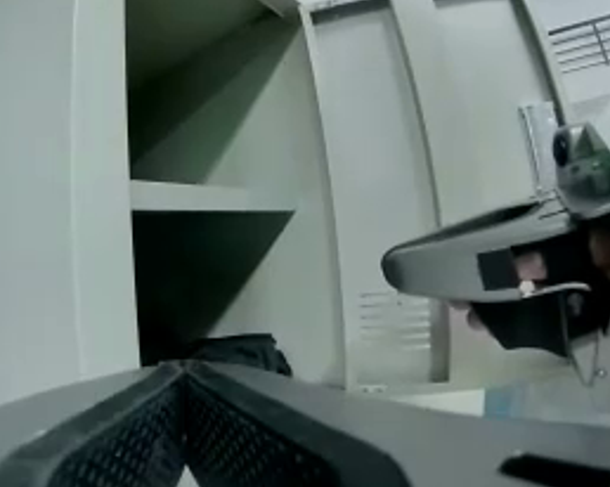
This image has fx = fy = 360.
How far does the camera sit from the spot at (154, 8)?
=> Around 30.8 centimeters.
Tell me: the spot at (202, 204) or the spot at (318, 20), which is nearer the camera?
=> The spot at (202, 204).
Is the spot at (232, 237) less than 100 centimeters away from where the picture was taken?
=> Yes.
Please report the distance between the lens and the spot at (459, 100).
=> Around 34.9 centimeters.
